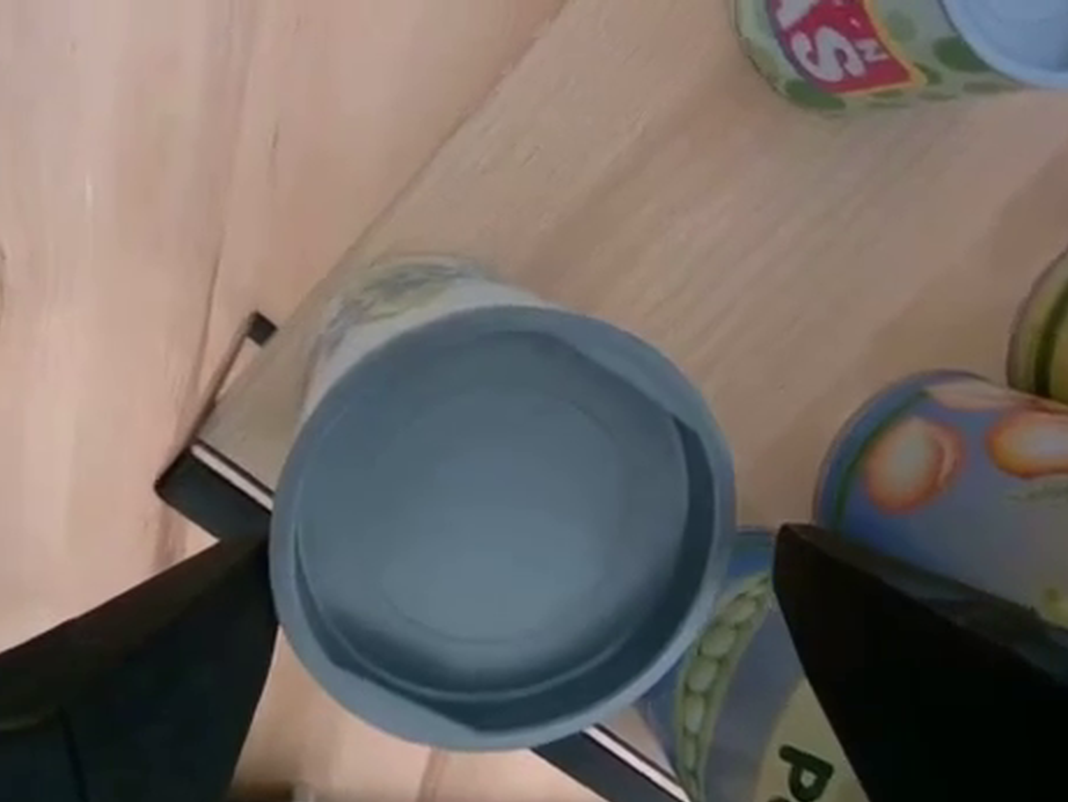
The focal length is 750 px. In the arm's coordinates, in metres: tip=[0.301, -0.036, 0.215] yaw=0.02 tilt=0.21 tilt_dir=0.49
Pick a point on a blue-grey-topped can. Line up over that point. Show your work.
Blue-grey-topped can: at (499, 525)
Where the gripper would land: (544, 551)
Error right in the image ≈ -0.007 m
Error up in the image ≈ 0.005 m
Image right, in the arm's axes = (cos(yaw), sin(yaw)) = (cos(0.02), sin(0.02)) = (1.000, 0.020)
Image up, in the arm's axes = (-sin(yaw), cos(yaw)) = (-0.020, 1.000)
Move = error right × image right + error up × image up = -0.007 × (1.000, 0.020) + 0.005 × (-0.020, 1.000) = (-0.007, 0.005) m
Target = tip + move = (0.301, -0.036) + (-0.007, 0.005) = (0.294, -0.031) m
Length of the move = √((-0.007)² + 0.005²) = 0.009 m
Lined up before moving (within 0.02 m)? 0.009 < 0.02, so yes
